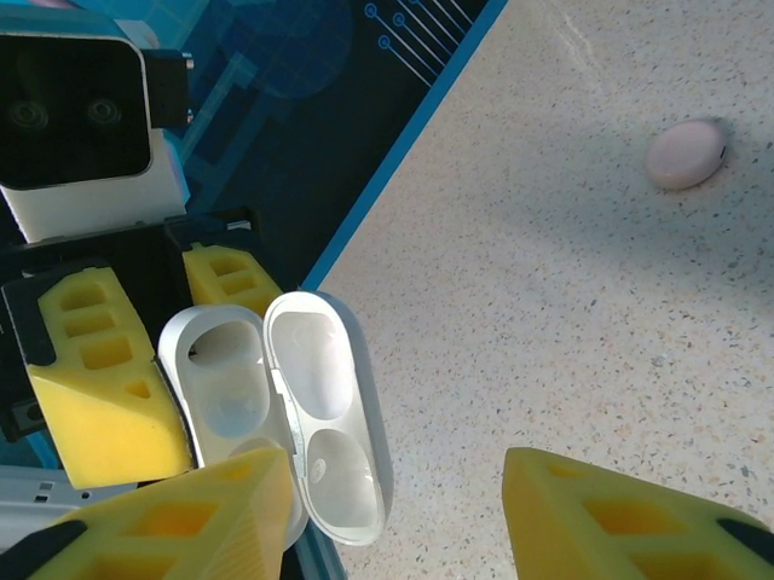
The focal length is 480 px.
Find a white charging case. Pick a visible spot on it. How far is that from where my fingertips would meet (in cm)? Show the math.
Where the fingertips would meet: pixel (395, 470), depth ≈ 9.3 cm
White charging case: pixel (283, 380), depth ≈ 10.6 cm
Forward = object depth - fingertip depth = 10.6 - 9.3 = 1.3 cm
Right of the fingertips ≈ -2.5 cm
Down from the fingertips ≈ -1.6 cm
Distance = sqrt(forward^2 + right^2 + down^2) = sqrt(1.3^2 + (-2.5)^2 + (-1.6)^2) = 3.2 cm
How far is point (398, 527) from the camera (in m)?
0.376
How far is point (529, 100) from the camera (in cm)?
50.2
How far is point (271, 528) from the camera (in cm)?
8.0
